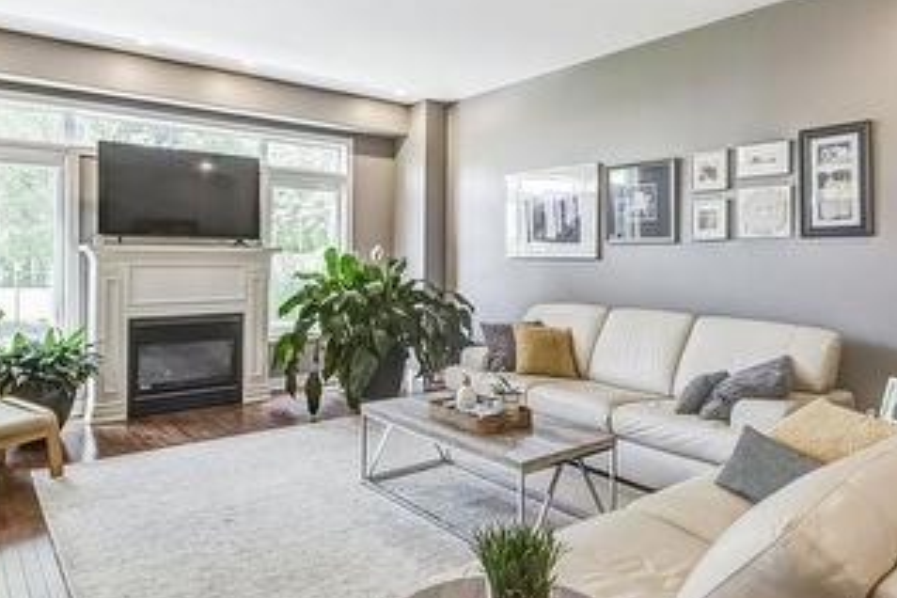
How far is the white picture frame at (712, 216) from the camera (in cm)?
434.4
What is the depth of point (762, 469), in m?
2.27
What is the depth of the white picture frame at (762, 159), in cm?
403.5
